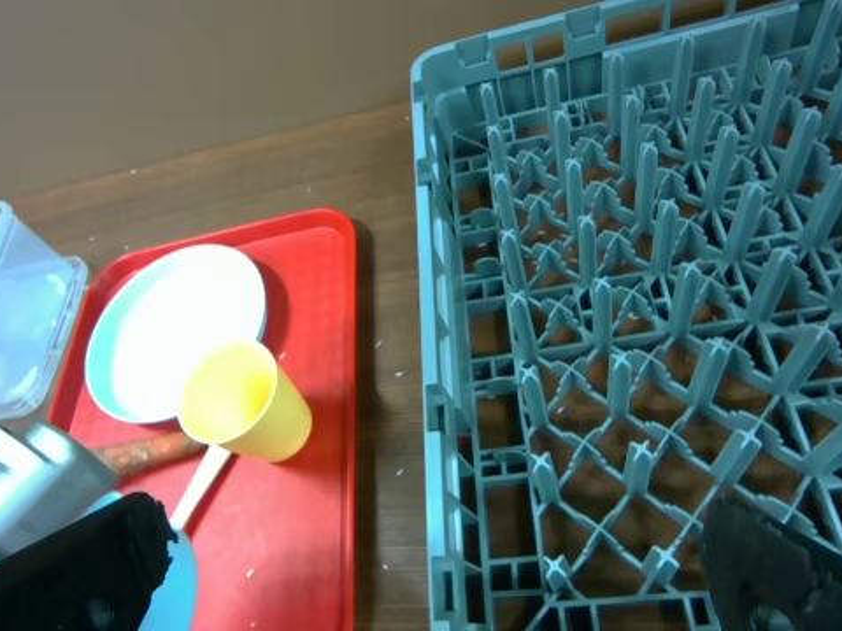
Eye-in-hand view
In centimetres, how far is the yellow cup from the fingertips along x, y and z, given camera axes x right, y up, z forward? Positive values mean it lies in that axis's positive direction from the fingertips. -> (-13.4, -2.2, 32.2)
